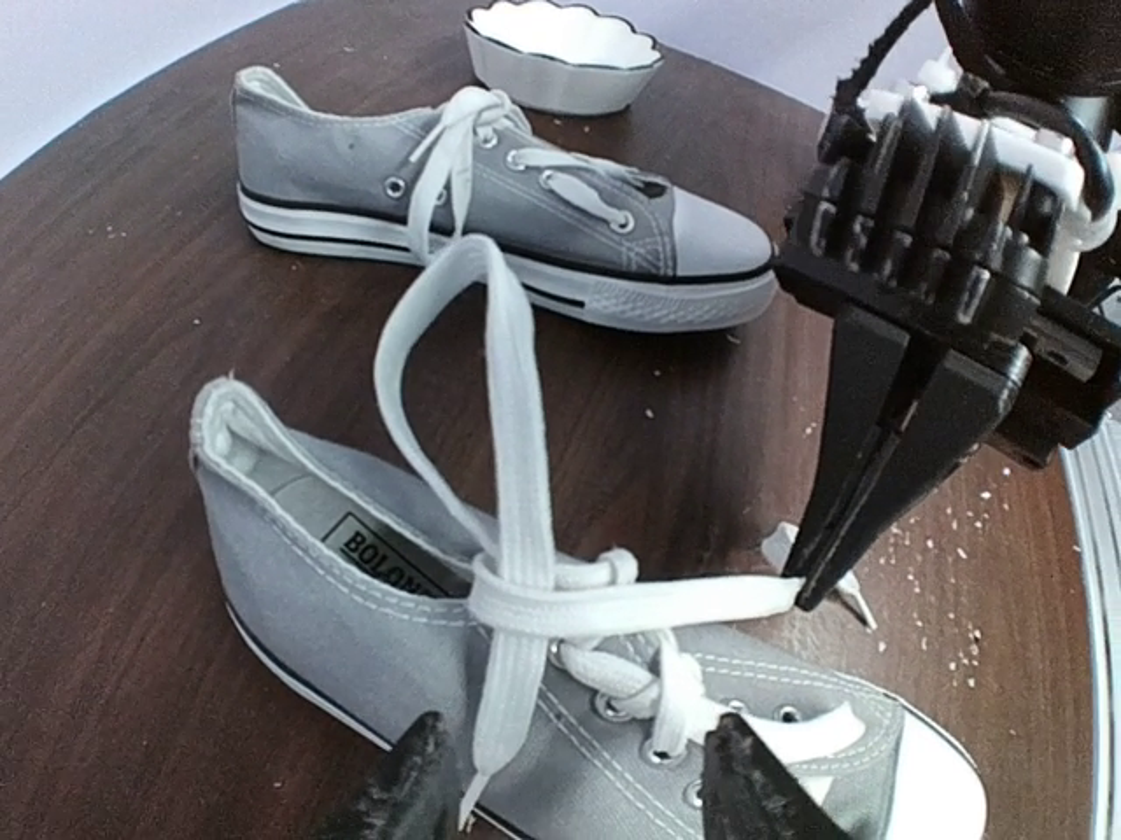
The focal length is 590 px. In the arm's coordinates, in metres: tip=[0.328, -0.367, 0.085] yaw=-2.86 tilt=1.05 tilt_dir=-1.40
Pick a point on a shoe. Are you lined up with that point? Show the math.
Shoe: at (582, 681)
Where the gripper would land if lowered straight down: (557, 754)
Gap right in the picture ≈ 0.002 m
Gap up in the picture ≈ 0.014 m
Picture right, in the arm's axes = (cos(yaw), sin(yaw)) = (cos(-2.86), sin(-2.86)) = (-0.961, -0.278)
Picture up, in the arm's axes = (-sin(yaw), cos(yaw)) = (0.278, -0.961)
Move = gap right × picture right + gap up × picture up = 0.002 × (-0.961, -0.278) + 0.014 × (0.278, -0.961) = (0.002, -0.014) m
Target = tip + move = (0.328, -0.367) + (0.002, -0.014) = (0.330, -0.381) m
Length of the move = √(0.002² + (-0.014)²) = 0.014 m
Lined up (within 0.02 m)? 0.014 < 0.02, so yes
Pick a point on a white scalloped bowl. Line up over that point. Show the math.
White scalloped bowl: at (566, 65)
Where the gripper would land if lowered straight down: (557, 754)
Gap right in the picture ≈ -0.008 m
Gap up in the picture ≈ 0.354 m
Picture right, in the arm's axes = (cos(yaw), sin(yaw)) = (cos(-2.86), sin(-2.86)) = (-0.961, -0.278)
Picture up, in the arm's axes = (-sin(yaw), cos(yaw)) = (0.278, -0.961)
Move = gap right × picture right + gap up × picture up = -0.008 × (-0.961, -0.278) + 0.354 × (0.278, -0.961) = (0.106, -0.338) m
Target = tip + move = (0.328, -0.367) + (0.106, -0.338) = (0.434, -0.705) m
Length of the move = √(0.106² + (-0.338)²) = 0.354 m
Lined up already (within 0.02 m)? 0.354 ≥ 0.02, so no
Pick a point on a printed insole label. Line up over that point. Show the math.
Printed insole label: at (368, 543)
Where the gripper would land if lowered straight down: (557, 754)
Gap right in the picture ≈ -0.046 m
Gap up in the picture ≈ 0.042 m
Picture right, in the arm's axes = (cos(yaw), sin(yaw)) = (cos(-2.86), sin(-2.86)) = (-0.961, -0.278)
Picture up, in the arm's axes = (-sin(yaw), cos(yaw)) = (0.278, -0.961)
Move = gap right × picture right + gap up × picture up = -0.046 × (-0.961, -0.278) + 0.042 × (0.278, -0.961) = (0.056, -0.028) m
Target = tip + move = (0.328, -0.367) + (0.056, -0.028) = (0.384, -0.395) m
Length of the move = √(0.056² + (-0.028)²) = 0.063 m
Lined up already (within 0.02 m)? 0.063 ≥ 0.02, so no
